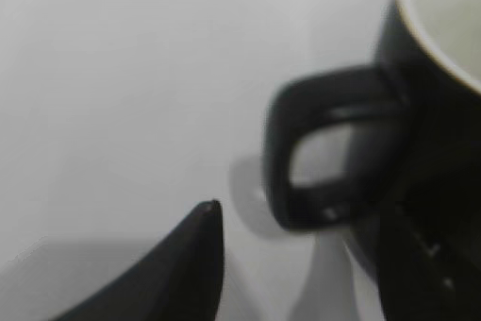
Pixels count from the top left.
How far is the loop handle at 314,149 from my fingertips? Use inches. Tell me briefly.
Straight-line range from the fingertips to the loop handle at 314,149: 2.3 inches.
